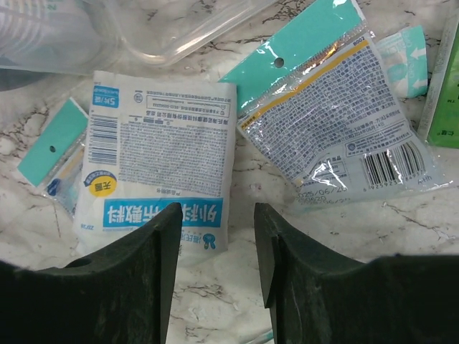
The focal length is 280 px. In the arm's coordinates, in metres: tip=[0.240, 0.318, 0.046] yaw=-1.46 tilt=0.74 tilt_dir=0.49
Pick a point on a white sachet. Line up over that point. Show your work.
White sachet: at (161, 154)
Where the gripper would land: (221, 204)
Gap right in the picture ≈ -0.033 m
Gap up in the picture ≈ 0.027 m
Picture right, in the arm's axes = (cos(yaw), sin(yaw)) = (cos(-1.46), sin(-1.46)) = (0.111, -0.994)
Picture up, in the arm's axes = (-sin(yaw), cos(yaw)) = (0.994, 0.111)
Move = gap right × picture right + gap up × picture up = -0.033 × (0.111, -0.994) + 0.027 × (0.994, 0.111) = (0.023, 0.036) m
Target = tip + move = (0.240, 0.318) + (0.023, 0.036) = (0.263, 0.354) m
Distance to move = √(0.023² + 0.036²) = 0.043 m
Lined up before moving (within 0.02 m)? 0.043 ≥ 0.02, so no
